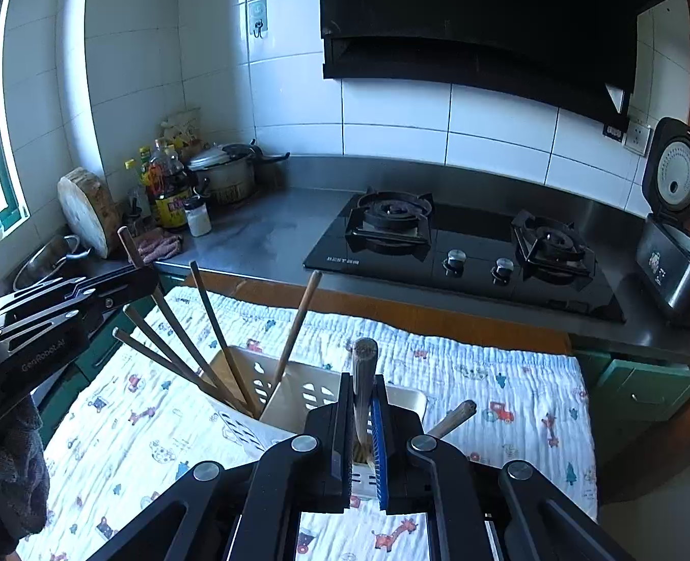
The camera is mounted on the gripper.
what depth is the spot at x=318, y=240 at From the viewpoint of this photo, the spot at x=318, y=240 is 0.763 meters away.
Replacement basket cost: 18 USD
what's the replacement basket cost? 18 USD
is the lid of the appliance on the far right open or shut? The lid is standing open.
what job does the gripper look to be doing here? It seems to be putting a wooden stick into the white basket or taking one out.
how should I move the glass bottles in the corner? Grip one at a time around the body and keep it upright so it doesn't tip or spill.
